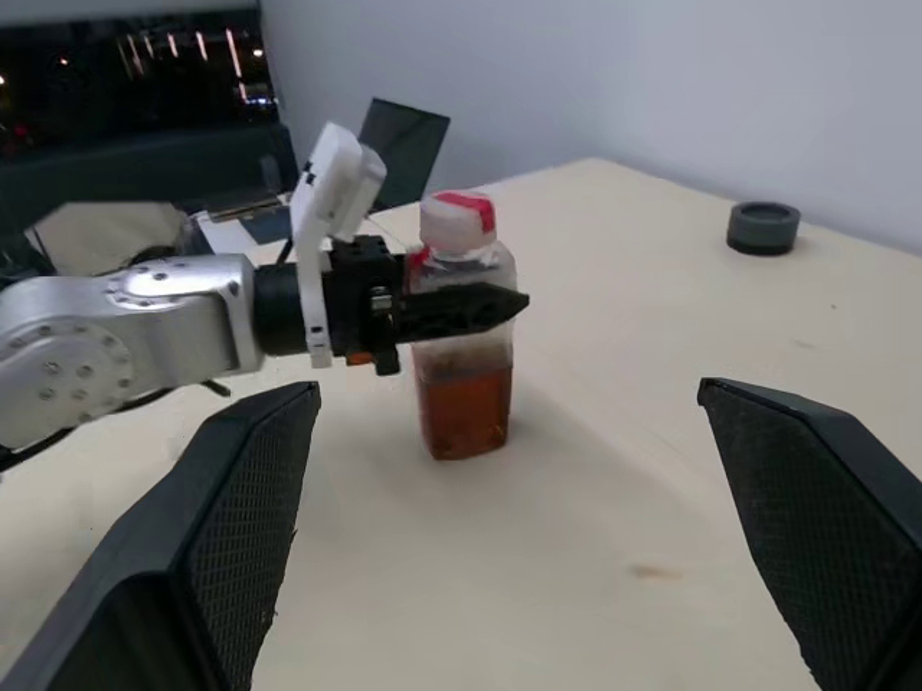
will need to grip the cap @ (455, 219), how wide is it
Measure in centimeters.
Somewhere near 3.7 centimeters.
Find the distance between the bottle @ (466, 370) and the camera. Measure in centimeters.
Estimated at 32.3 centimeters.
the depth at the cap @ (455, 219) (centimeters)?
It's roughly 27.9 centimeters from the lens.
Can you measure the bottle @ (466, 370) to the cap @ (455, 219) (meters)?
I'd say 0.087 meters.
